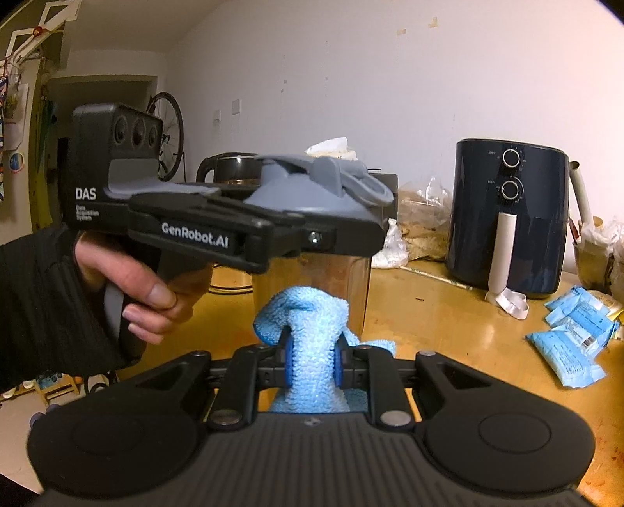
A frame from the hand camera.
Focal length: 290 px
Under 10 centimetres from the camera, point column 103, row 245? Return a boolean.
false

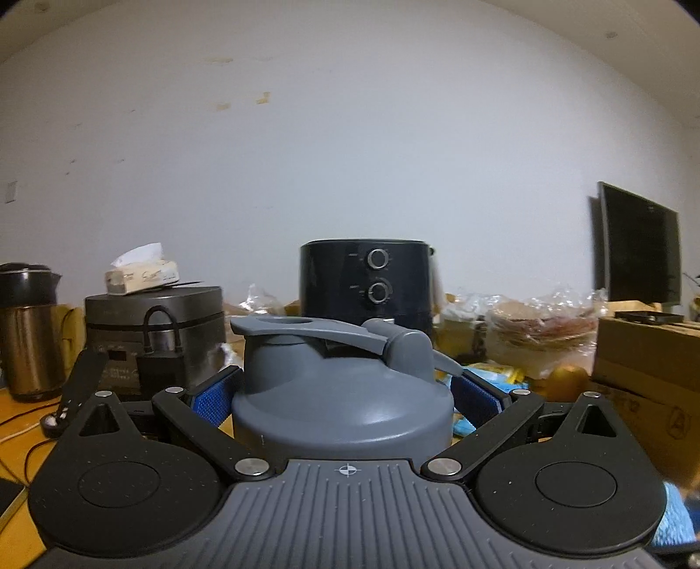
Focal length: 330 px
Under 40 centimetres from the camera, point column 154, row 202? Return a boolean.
false

